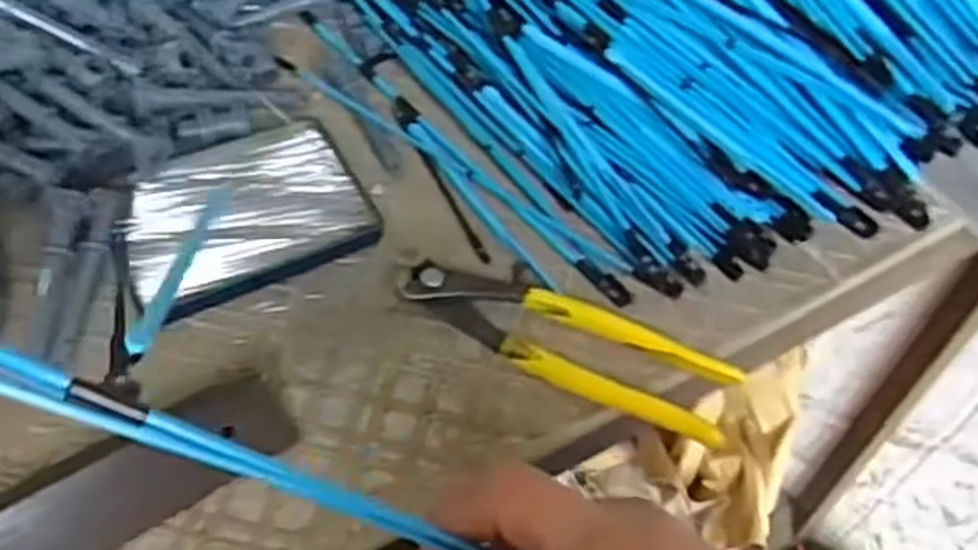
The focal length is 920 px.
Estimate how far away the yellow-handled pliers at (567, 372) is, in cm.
43.7
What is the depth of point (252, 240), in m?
0.471
